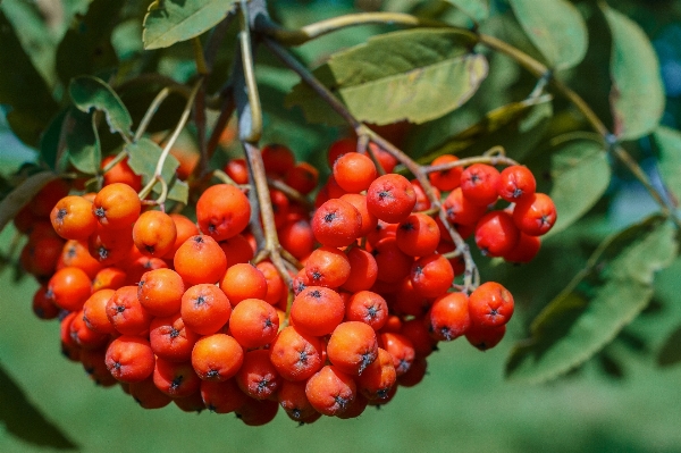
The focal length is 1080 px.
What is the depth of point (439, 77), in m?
0.221
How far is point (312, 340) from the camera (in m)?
0.178
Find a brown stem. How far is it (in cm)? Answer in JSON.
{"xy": [388, 149], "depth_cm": 19.9}
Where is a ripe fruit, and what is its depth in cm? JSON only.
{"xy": [223, 211], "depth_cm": 18.3}
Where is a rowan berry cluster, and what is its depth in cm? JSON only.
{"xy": [246, 308], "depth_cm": 17.4}
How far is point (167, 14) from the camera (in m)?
0.188
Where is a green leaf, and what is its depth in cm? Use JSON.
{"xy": [397, 77], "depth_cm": 21.8}
